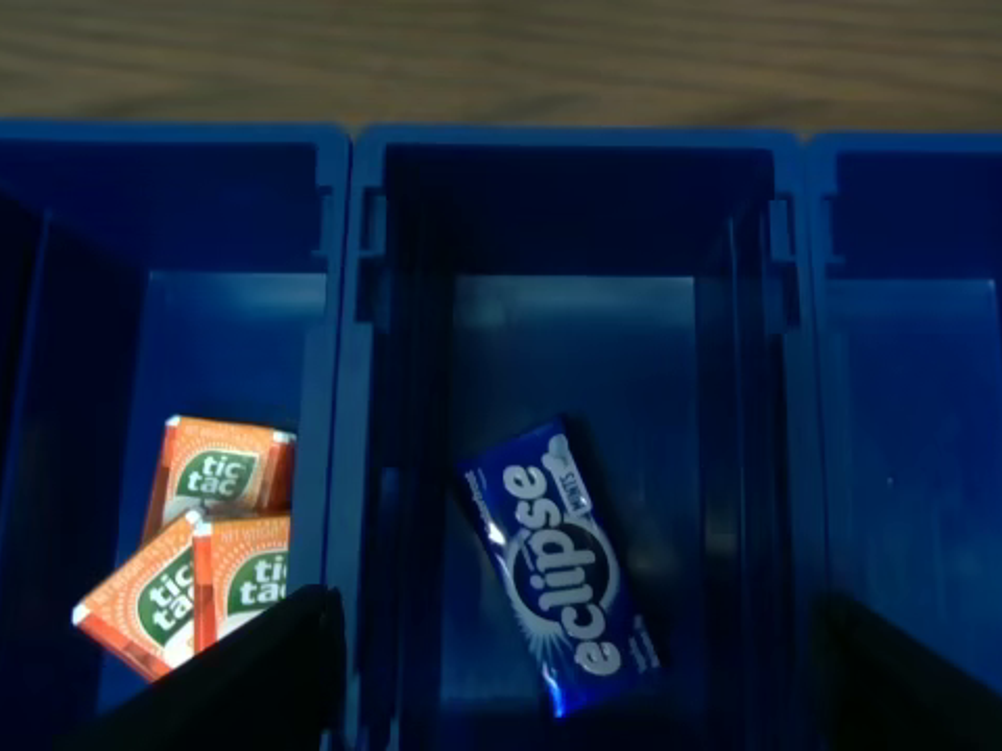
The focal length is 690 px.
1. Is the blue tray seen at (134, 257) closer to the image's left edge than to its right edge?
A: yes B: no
A
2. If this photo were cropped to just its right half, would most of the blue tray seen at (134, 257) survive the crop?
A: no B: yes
A
